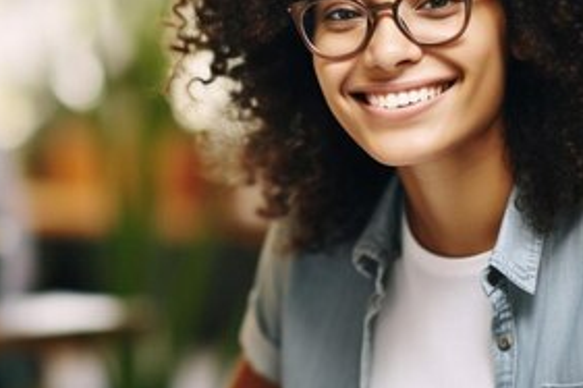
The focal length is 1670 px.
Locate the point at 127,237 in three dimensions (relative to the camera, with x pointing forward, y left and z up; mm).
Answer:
(3894, 383, -102)

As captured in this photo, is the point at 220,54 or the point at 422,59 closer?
the point at 422,59

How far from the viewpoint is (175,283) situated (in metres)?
3.93

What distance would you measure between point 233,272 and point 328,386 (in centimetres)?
454

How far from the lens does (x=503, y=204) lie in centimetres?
165

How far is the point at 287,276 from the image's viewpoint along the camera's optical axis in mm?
1826

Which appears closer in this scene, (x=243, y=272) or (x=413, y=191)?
(x=413, y=191)

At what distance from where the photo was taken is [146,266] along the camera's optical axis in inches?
152

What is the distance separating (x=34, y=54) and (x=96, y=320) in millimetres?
3035

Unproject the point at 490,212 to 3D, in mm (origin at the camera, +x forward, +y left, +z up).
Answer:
(1649, -195, -18)

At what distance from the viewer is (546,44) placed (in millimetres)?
1576

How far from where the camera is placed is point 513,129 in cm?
164

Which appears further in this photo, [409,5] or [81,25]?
[81,25]

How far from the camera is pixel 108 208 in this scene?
3.94 meters

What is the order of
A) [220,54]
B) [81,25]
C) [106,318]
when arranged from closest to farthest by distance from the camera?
[220,54]
[106,318]
[81,25]

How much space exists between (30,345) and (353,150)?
5.29ft

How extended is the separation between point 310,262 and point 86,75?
166 inches

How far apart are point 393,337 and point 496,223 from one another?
157mm

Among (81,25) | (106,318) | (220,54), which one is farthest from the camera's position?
(81,25)

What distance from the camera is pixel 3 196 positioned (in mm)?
3887

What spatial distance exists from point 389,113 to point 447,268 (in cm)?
21

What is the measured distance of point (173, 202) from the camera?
5959 millimetres

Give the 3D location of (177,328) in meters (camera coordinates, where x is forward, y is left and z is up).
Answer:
(3.81, 0.26, -0.31)
